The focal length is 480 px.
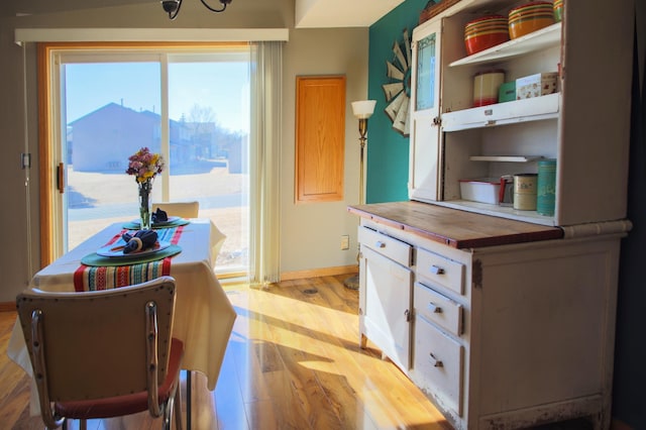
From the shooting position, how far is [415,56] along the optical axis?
284 centimetres

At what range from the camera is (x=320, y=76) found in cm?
429

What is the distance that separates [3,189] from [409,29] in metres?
3.37

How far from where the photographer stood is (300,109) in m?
4.27

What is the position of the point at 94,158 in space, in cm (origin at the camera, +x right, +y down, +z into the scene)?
(-192, -47, 401)

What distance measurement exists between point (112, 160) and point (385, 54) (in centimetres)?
247

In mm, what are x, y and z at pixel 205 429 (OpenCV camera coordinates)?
(-512, 935, 2084)

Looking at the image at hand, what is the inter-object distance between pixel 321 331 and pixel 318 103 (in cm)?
210

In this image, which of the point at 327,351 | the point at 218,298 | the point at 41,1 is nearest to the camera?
the point at 218,298

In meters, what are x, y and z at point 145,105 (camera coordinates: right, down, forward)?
(-1.51, -0.93, 4.07)

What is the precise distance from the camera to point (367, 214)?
2.58 m

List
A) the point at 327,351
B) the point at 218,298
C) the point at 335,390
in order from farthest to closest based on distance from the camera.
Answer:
the point at 327,351, the point at 335,390, the point at 218,298

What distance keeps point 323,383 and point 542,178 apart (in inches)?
58.2

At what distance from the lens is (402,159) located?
3865mm

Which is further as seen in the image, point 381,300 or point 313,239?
point 313,239

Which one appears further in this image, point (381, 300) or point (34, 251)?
point (34, 251)

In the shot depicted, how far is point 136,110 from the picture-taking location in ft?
13.3

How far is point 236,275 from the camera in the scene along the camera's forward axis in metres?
4.38

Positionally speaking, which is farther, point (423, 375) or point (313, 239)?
point (313, 239)

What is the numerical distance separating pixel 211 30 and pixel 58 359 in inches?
126

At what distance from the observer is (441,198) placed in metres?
2.65

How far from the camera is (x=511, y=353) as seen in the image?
185 cm

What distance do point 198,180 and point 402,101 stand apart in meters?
1.89
